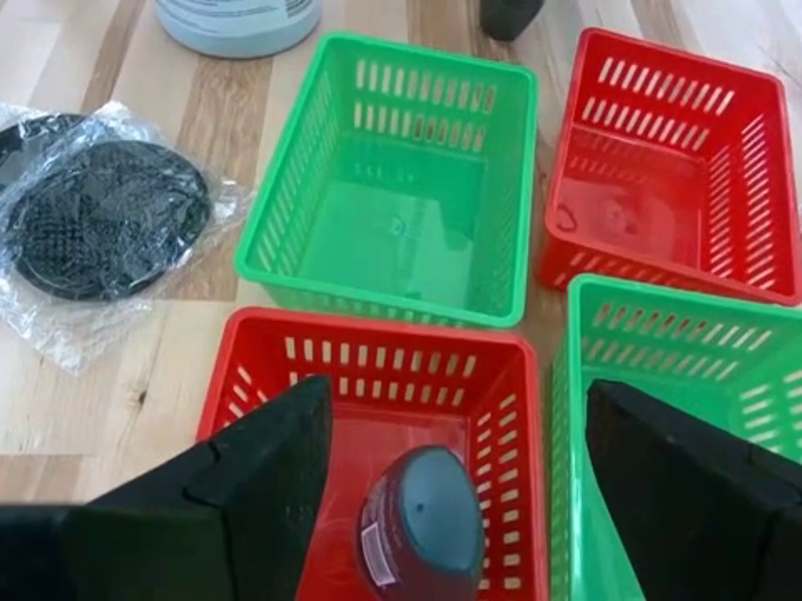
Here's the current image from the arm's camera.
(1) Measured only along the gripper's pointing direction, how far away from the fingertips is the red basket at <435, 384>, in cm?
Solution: 10.4
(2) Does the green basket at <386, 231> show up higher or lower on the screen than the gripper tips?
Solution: higher
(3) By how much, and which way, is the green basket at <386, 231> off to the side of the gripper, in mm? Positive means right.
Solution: -22
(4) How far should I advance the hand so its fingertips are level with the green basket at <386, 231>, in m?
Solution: 0.190
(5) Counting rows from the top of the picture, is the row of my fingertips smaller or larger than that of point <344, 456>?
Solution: smaller
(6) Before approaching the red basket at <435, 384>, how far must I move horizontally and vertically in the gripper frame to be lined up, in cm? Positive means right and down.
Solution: 0.1, 5.6
